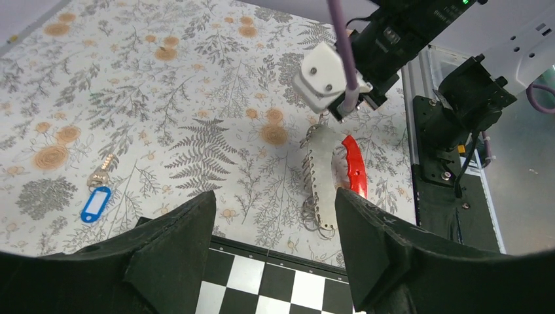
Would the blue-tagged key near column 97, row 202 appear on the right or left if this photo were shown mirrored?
right
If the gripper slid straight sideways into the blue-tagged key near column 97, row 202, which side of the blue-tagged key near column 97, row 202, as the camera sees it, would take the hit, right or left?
right
